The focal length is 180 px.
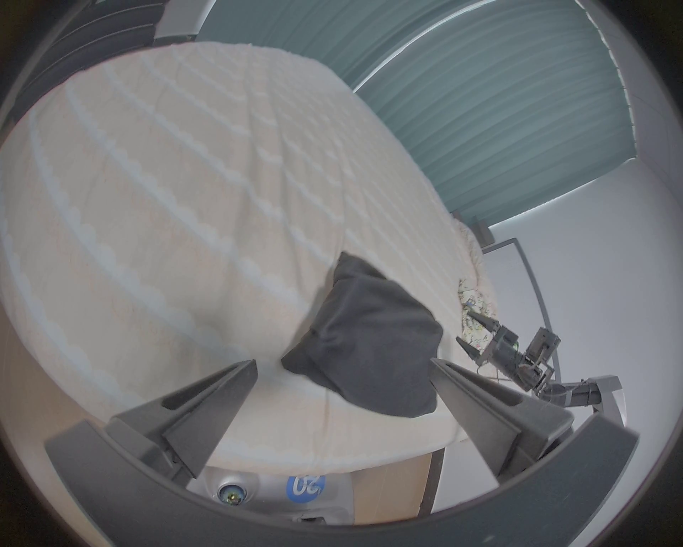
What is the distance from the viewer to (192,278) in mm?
131

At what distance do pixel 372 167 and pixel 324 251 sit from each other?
1.236 feet

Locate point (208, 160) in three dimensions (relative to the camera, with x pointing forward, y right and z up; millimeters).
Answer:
(163, -152, 130)

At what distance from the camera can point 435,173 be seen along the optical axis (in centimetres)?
139.5

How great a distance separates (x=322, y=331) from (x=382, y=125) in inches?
47.74

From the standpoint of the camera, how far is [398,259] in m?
0.392

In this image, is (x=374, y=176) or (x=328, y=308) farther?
(x=374, y=176)

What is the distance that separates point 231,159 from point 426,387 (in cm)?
45.6

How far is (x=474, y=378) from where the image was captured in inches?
2.40

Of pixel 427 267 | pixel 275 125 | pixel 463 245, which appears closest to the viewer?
pixel 275 125

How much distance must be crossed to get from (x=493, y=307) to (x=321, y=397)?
4.964 ft

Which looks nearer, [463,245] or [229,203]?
[229,203]

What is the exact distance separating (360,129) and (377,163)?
0.182 m

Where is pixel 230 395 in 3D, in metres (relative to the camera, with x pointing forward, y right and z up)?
(0.066, -0.050, -0.055)

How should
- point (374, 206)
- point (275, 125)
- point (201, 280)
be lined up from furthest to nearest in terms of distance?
1. point (374, 206)
2. point (275, 125)
3. point (201, 280)

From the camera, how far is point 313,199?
0.264 meters

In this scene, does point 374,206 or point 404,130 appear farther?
point 404,130

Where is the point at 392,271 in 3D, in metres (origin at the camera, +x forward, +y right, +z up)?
(0.360, 0.104, 0.005)

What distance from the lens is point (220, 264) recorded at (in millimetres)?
152

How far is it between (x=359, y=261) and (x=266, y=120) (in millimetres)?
289

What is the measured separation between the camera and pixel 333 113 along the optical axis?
1.479 ft

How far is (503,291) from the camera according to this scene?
3.952ft

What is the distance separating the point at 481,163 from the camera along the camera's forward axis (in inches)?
46.84
